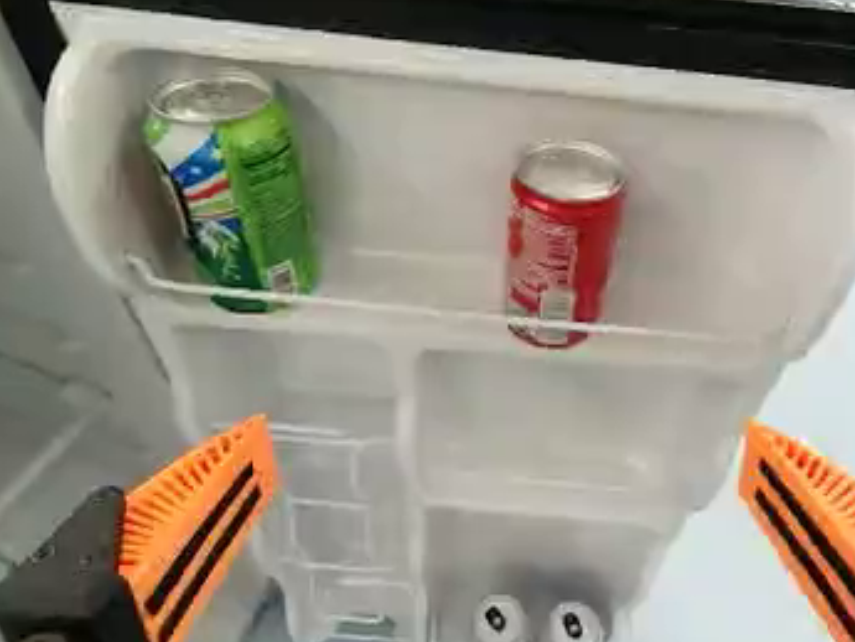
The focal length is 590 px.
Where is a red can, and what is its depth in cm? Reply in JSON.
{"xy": [563, 241], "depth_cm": 27.9}
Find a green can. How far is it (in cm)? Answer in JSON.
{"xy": [246, 187], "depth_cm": 27.5}
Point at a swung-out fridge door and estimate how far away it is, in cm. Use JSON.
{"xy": [553, 437], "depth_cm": 46.0}
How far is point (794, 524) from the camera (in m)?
0.151
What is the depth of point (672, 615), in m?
0.812
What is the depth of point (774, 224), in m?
0.322
